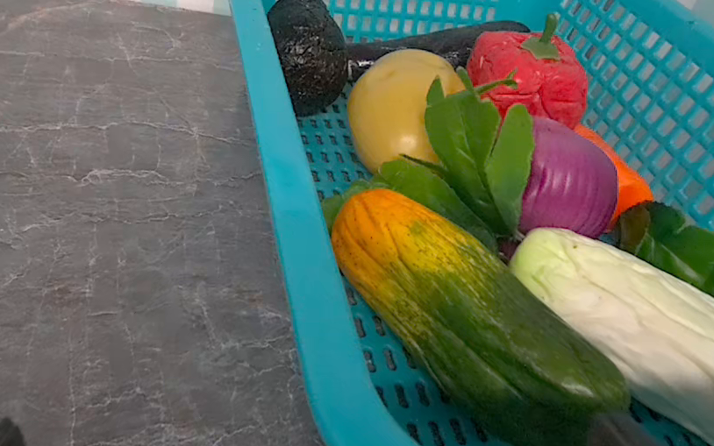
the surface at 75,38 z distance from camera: 0.362 metres
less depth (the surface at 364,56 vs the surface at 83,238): the surface at 83,238
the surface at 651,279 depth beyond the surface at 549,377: 0.049 metres
